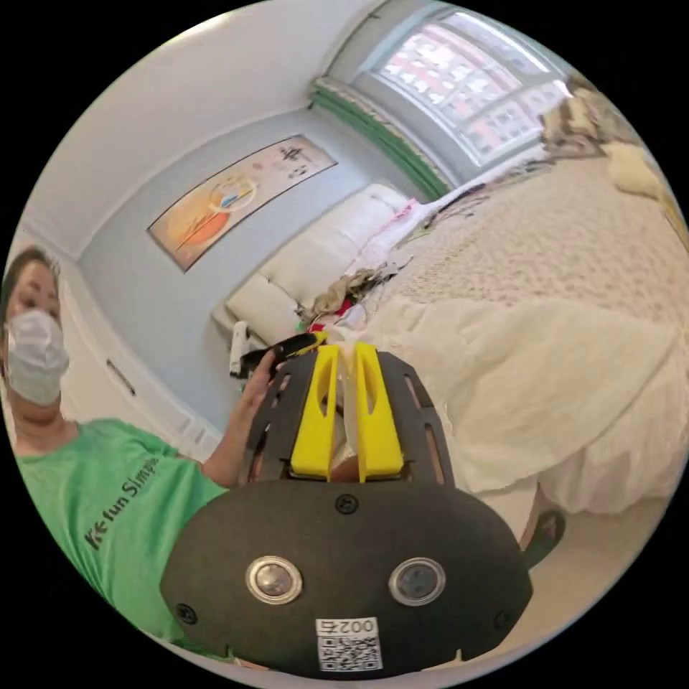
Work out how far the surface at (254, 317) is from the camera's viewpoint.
1.426 m
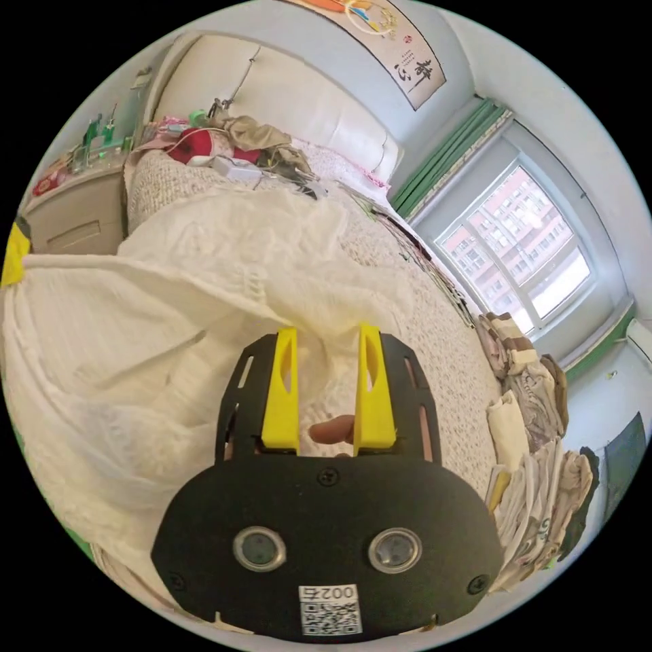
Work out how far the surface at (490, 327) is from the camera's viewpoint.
0.873 m
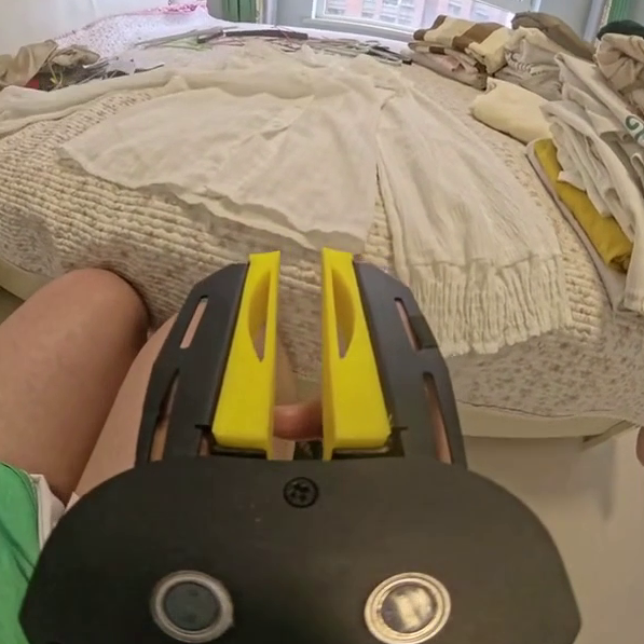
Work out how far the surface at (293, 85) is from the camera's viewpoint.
0.499 m
